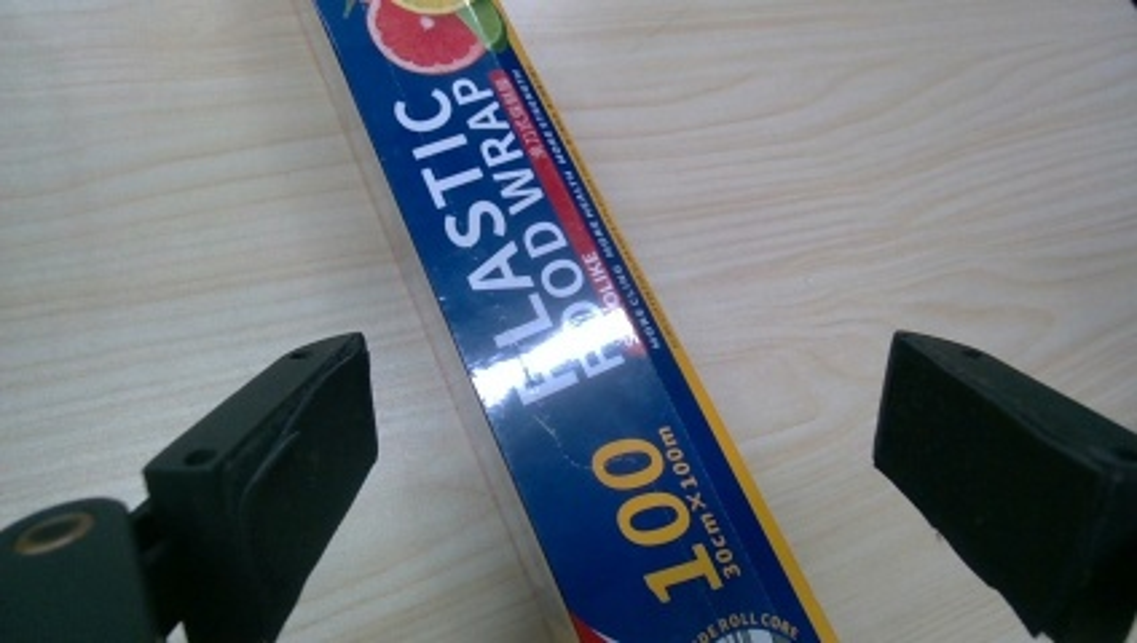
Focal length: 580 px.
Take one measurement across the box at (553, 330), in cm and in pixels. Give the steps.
Actual span ~ 4.8 cm
Opposite edges: (468, 376), (646, 282)
Span in pixels = sqrt((646 - 468)**2 + (376 - 282)**2) = 201 px
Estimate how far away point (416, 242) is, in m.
0.135
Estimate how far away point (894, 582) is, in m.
0.187
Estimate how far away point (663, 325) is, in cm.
13.9
